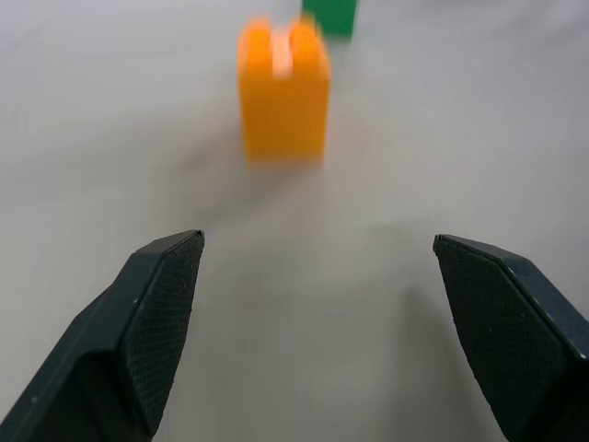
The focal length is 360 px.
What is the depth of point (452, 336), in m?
0.099
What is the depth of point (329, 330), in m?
0.102
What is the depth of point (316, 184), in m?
0.142
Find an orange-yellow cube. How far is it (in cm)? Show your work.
Location: (282, 64)
Edge pixels: (283, 30), (283, 158)
Size in pixels = 158 - 30 = 128 px
Actual size: about 4.9 cm
Distance = focal length * actual size / size in pixels = 360 * 4.9 / 128 = 13.8 cm
